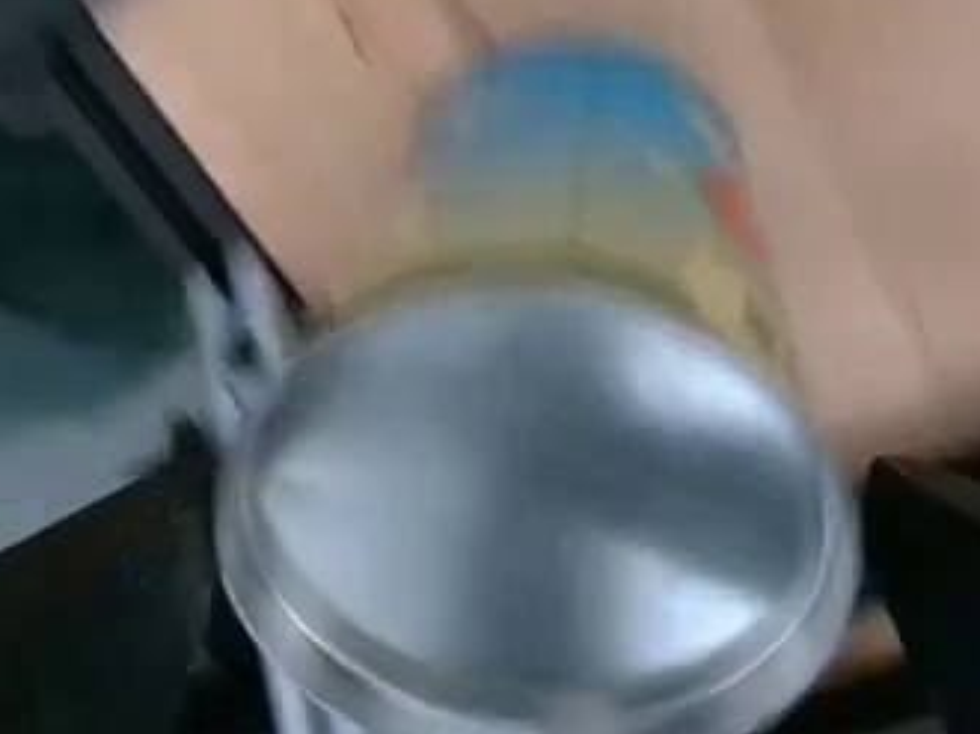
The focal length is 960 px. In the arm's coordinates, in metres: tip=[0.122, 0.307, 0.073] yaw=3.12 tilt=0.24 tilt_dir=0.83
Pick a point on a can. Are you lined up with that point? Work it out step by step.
Can: at (544, 527)
Going straight down, the gripper lands at: (557, 492)
Gap right in the image ≈ 0.000 m
Gap up in the image ≈ 0.009 m, after correcting for the viewing angle (in raw pixels, the point is below the landing spot)
Image right, in the arm's axes = (cos(yaw), sin(yaw)) = (cos(3.12), sin(3.12)) = (-1.000, 0.022)
Image up, in the arm's axes = (-sin(yaw), cos(yaw)) = (-0.022, -1.000)
Move = gap right × image right + gap up × image up = 0.000 × (-1.000, 0.022) + 0.009 × (-0.022, -1.000) = (0.000, -0.009) m
Target = tip + move = (0.122, 0.307) + (0.000, -0.009) = (0.122, 0.298) m
Distance to move = √(0.000² + (-0.009)²) = 0.009 m
Lined up (within 0.02 m)? 0.009 < 0.02, so yes
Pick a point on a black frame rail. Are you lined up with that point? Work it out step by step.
Black frame rail: at (138, 135)
Going straight down, the gripper lands at: (557, 492)
Gap right in the image ≈ -0.085 m
Gap up in the image ≈ 0.010 m
Image right, in the arm's axes = (cos(yaw), sin(yaw)) = (cos(3.12), sin(3.12)) = (-1.000, 0.022)
Image up, in the arm's axes = (-sin(yaw), cos(yaw)) = (-0.022, -1.000)
Move = gap right × image right + gap up × image up = -0.085 × (-1.000, 0.022) + 0.010 × (-0.022, -1.000) = (0.085, -0.012) m
Target = tip + move = (0.122, 0.307) + (0.085, -0.012) = (0.207, 0.295) m
Distance to move = √(0.085² + (-0.012)²) = 0.086 m
Lined up (within 0.02 m)? 0.086 ≥ 0.02, so no
